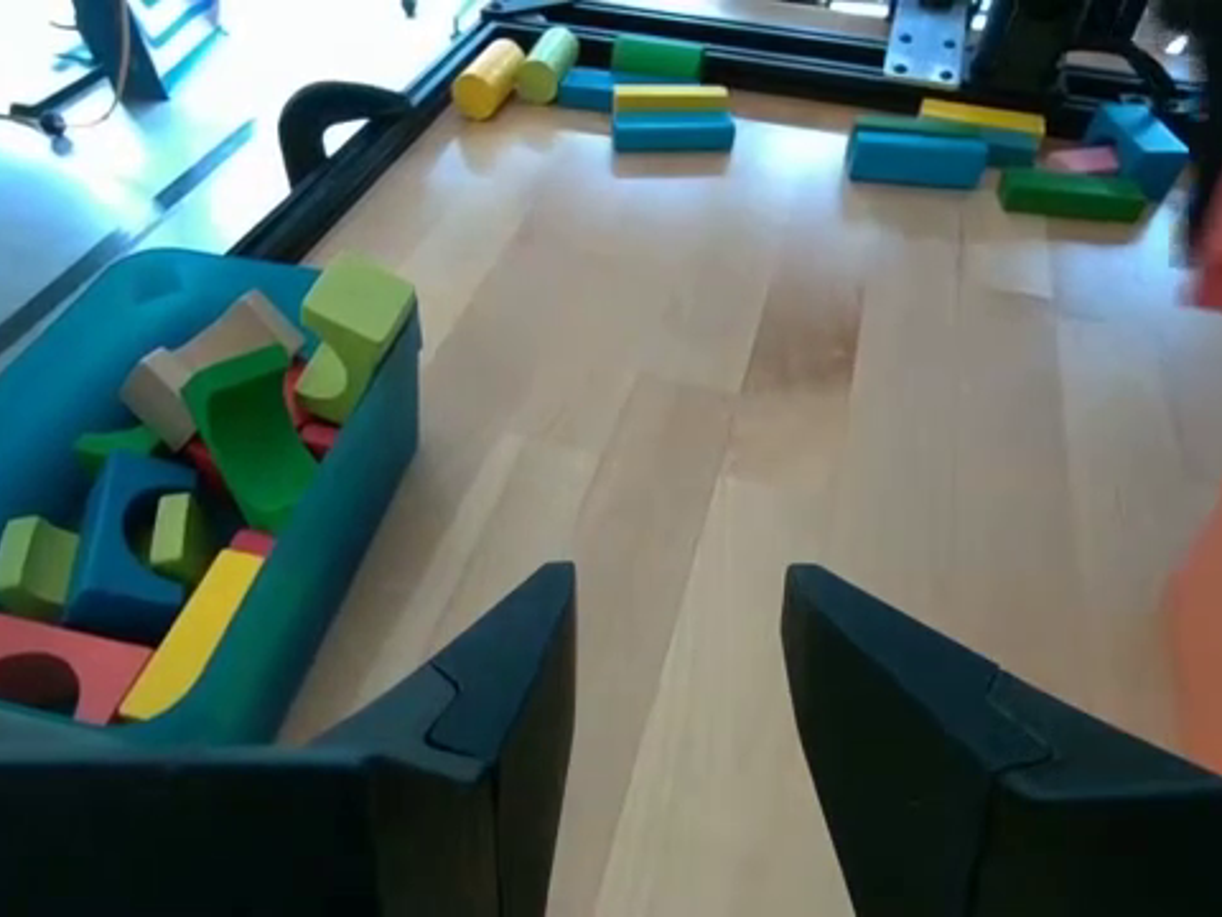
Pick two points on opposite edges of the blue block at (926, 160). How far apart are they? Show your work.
Real size ≈ 7.9 cm
Edges: (848, 154), (983, 165)
Size in the image = √((983 - 848)² + (165 - 154)²) = 135 px
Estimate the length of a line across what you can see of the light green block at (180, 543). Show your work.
Real size ≈ 3.1 cm
Edges: (180, 495), (180, 582)
Size in the image = 582 - 495 = 87 px
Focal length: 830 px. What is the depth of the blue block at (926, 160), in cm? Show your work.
Depth = focal length × real size / size in the image = 830 × 7.9 / 135 = 48.6 cm
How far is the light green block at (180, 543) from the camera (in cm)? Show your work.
Depth = focal length × real size / size in the image = 830 × 3.1 / 87 = 29.6 cm
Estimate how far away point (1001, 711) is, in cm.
6.6
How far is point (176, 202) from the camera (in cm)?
210.8
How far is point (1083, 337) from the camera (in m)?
0.40
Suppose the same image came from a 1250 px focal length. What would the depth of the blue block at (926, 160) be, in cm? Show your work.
Depth = focal length × real size / size in the image = 1250 × 7.9 / 135 = 73.1 cm
